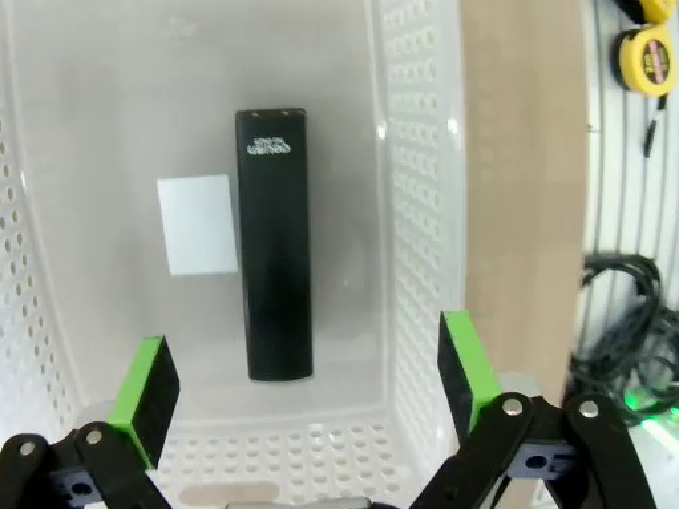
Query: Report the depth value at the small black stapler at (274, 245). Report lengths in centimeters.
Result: 19.2 cm
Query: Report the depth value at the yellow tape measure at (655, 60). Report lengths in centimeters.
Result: 30.2 cm
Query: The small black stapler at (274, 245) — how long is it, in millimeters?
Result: 113 mm
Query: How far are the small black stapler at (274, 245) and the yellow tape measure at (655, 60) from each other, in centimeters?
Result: 36.9 cm
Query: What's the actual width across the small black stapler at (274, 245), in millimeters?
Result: 29 mm
